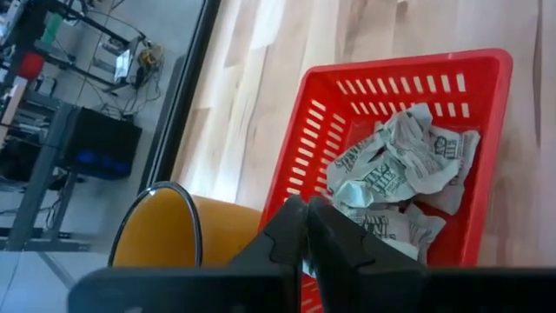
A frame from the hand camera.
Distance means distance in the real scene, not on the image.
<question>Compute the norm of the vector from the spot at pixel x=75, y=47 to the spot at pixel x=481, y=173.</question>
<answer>About 4.08 m, straight-line.</answer>
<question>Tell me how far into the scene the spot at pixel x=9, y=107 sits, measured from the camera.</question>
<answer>Somewhere near 2.06 m.</answer>
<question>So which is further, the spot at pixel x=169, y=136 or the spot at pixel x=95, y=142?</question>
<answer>The spot at pixel x=95, y=142 is deeper.</answer>
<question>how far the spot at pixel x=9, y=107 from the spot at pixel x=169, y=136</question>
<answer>Estimated: 2.53 m.</answer>
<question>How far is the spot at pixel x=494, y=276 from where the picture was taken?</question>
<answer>0.03 m from the camera.</answer>
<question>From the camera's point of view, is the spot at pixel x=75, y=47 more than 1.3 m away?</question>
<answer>Yes.</answer>
